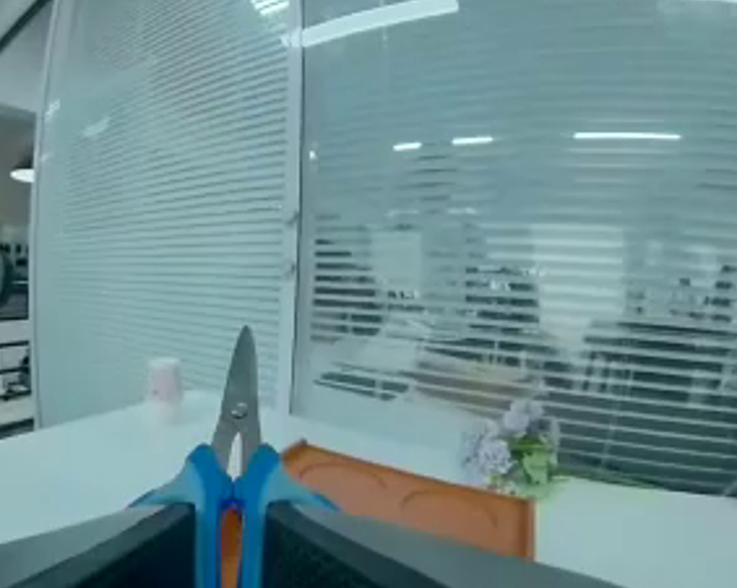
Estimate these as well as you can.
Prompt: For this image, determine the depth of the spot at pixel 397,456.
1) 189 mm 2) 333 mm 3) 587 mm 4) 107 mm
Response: 3) 587 mm

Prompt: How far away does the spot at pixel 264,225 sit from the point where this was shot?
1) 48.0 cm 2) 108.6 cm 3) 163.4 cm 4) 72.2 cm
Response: 4) 72.2 cm

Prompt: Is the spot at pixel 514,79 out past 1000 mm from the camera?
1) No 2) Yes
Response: 1) No

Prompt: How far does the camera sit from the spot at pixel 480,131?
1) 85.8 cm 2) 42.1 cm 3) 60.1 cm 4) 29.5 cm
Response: 3) 60.1 cm

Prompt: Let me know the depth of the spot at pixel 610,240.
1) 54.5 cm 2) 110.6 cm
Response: 1) 54.5 cm

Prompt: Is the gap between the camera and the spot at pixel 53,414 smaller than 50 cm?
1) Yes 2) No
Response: 2) No

